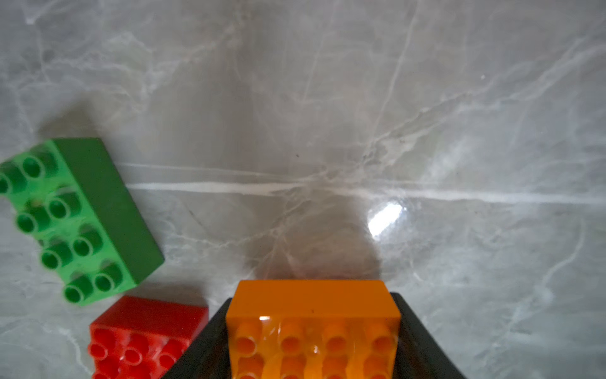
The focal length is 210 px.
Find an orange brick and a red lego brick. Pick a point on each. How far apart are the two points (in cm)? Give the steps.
Orange brick: at (308, 329), depth ≈ 7.7 cm
Red lego brick: at (144, 332), depth ≈ 10.0 cm
Difference across the image ≈ 7.8 cm
Depth difference = 10.0 - 7.7 = 2.3 cm
Total distance = sqrt(difference across the image^2 + depth difference^2) = sqrt(7.8^2 + 2.3^2) = 8.1 cm
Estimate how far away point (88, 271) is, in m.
0.092
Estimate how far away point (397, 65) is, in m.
0.087
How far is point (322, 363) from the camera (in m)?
0.077
